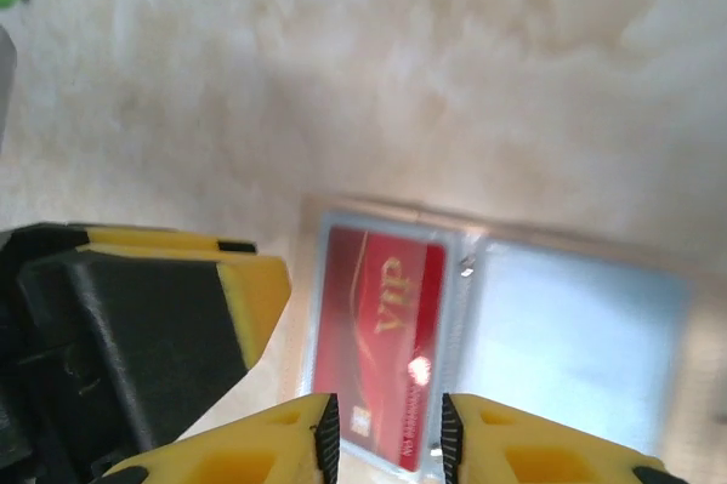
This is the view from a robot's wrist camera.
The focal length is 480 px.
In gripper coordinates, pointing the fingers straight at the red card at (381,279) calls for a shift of 0.003 metres left and 0.022 metres down.
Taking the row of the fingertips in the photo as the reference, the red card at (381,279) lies above it.
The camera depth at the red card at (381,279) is 0.183 metres.
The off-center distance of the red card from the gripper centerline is 0.003 metres left.
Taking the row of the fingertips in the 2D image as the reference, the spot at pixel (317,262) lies above it.
